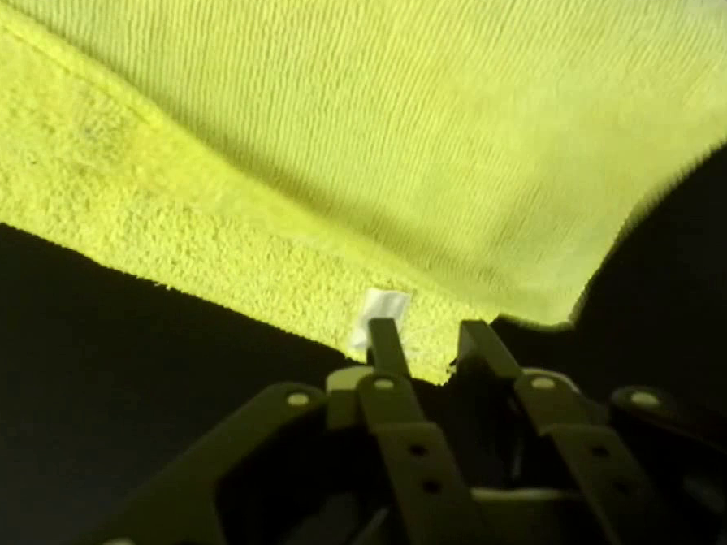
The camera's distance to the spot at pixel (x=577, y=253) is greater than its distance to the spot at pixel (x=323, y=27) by 2.3in.
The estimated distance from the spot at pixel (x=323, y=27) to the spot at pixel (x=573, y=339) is 6.1in.
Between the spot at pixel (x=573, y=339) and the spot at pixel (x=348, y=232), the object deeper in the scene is the spot at pixel (x=573, y=339).
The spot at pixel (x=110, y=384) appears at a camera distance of 8.2in.
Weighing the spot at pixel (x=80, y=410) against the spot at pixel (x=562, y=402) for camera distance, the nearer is the spot at pixel (x=562, y=402).
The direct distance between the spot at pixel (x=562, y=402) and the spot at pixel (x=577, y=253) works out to 4.4in.
